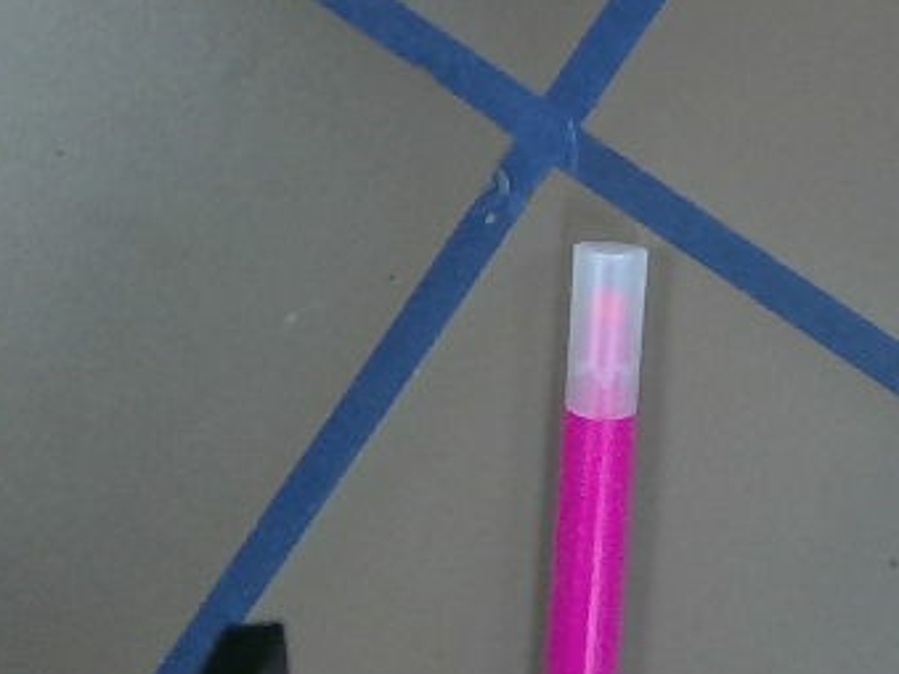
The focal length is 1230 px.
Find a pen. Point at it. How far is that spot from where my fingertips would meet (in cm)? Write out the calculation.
Where the fingertips would meet: at (655, 646), depth ≈ 16.0 cm
Pen: at (608, 274), depth ≈ 25.0 cm
Forward = object depth − fingertip depth = 25.0 − 16.0 = 9.0 cm
Right of the fingertips ≈ -0.3 cm
Down from the fingertips ≈ -4.3 cm
Total distance = √(forward² + right² + down²) = √(9.0² + (-0.3)² + (-4.3)²) = 10.0 cm
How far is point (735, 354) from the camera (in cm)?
25.3
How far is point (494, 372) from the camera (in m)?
0.257
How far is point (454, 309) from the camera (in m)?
0.256
